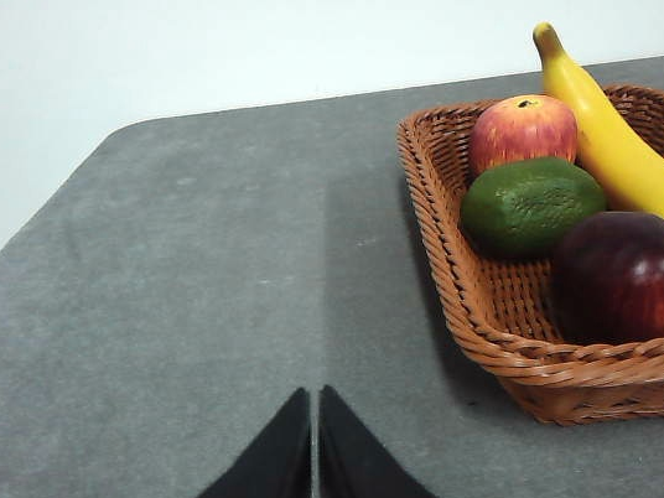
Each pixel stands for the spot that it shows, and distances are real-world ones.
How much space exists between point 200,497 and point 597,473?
0.667 ft

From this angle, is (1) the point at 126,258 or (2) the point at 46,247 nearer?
(1) the point at 126,258

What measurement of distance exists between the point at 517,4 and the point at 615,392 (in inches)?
22.57

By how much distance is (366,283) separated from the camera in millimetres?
359

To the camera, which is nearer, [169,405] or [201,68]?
[169,405]

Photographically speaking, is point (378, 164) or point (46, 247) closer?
point (46, 247)

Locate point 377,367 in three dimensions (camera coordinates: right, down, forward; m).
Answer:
(0.024, 0.062, 0.293)

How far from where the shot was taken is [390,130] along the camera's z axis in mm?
595

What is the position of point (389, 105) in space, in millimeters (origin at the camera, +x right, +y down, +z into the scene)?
(67, -167, 666)

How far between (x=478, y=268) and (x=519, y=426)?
107mm

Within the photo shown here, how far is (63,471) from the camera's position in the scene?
10.03 inches

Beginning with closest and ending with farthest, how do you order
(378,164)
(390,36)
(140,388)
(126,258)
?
(140,388)
(126,258)
(378,164)
(390,36)

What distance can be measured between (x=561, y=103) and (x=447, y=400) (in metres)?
0.22

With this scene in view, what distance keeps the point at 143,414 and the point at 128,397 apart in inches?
0.69

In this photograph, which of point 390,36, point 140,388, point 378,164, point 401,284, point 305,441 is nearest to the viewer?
point 305,441

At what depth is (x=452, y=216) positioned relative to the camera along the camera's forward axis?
1.203 feet

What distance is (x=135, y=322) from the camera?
1.143 feet

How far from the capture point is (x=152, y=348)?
0.33m

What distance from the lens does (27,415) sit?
0.29m

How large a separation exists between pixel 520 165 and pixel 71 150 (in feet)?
2.00

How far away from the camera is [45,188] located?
0.76 m

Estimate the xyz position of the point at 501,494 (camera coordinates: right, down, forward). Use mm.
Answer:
(67, 98, 224)

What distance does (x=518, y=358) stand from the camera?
0.667 ft
